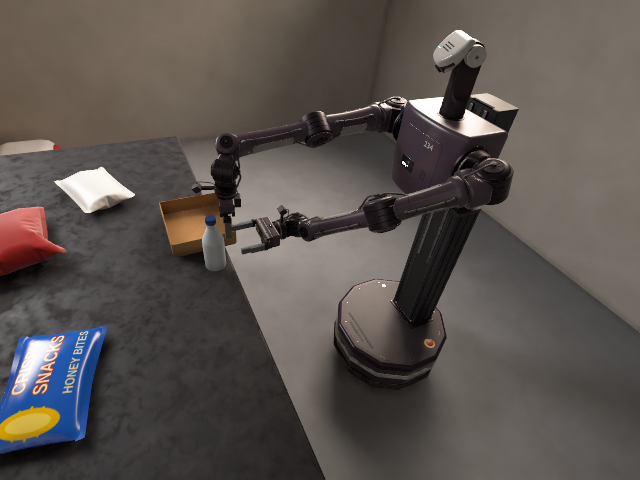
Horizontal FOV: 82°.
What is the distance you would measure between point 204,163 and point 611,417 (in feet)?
10.27

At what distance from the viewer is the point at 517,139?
259.9cm

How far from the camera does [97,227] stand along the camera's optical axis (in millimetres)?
1339

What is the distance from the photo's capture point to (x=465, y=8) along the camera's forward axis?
2.73m

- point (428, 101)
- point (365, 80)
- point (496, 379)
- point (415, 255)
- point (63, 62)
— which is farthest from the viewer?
point (365, 80)

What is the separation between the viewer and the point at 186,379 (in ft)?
3.09

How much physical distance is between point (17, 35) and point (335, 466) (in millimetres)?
3217

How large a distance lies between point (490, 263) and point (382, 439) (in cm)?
146.9

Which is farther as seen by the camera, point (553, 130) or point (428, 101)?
point (553, 130)

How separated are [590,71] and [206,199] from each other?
2236mm

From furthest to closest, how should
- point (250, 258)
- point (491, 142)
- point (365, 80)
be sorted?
point (365, 80)
point (250, 258)
point (491, 142)

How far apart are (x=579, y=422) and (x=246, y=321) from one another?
5.511 ft

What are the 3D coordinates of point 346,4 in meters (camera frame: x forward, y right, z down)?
(3.273, 0.234, -2.083)

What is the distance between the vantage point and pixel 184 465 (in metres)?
0.80

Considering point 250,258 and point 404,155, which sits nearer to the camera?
point 404,155

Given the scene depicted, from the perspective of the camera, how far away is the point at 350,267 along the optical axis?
7.758ft

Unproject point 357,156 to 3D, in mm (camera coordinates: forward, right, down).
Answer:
(3507, 356, -792)

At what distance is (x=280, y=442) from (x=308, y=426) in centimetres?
82.4

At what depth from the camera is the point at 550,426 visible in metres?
1.70

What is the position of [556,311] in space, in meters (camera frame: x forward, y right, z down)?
(2.245, 1.435, 0.434)

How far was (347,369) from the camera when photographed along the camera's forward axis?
1.78m

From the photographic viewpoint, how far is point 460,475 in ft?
4.95
